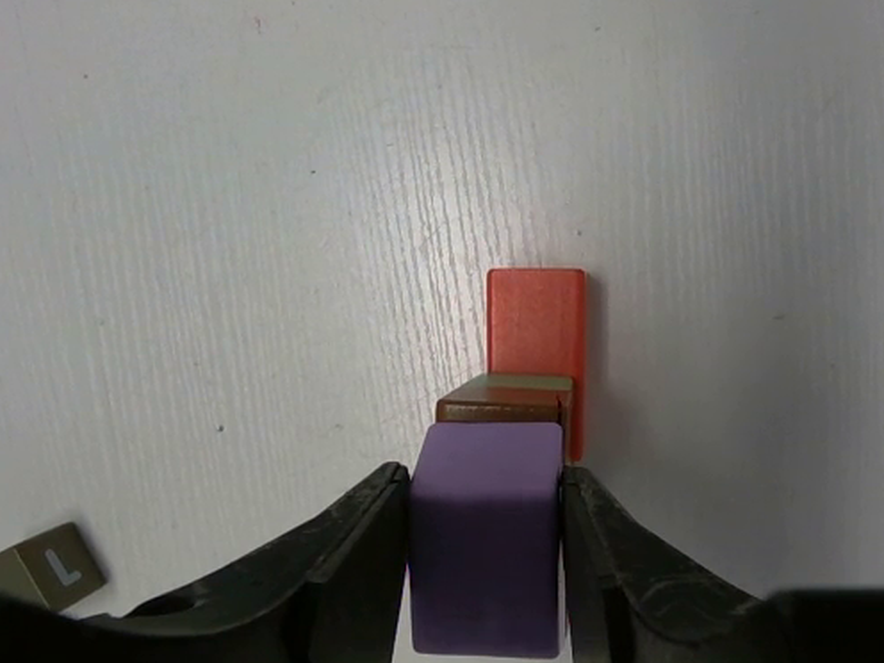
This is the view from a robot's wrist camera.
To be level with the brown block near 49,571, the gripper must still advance 3.2cm.
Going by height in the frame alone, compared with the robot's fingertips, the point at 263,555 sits lower.
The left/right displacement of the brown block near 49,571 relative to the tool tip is 16.5cm to the left.
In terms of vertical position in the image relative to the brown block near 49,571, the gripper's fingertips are further up.
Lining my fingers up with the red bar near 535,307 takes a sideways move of 1.3cm to the right.
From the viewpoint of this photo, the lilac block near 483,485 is 13.5cm away.
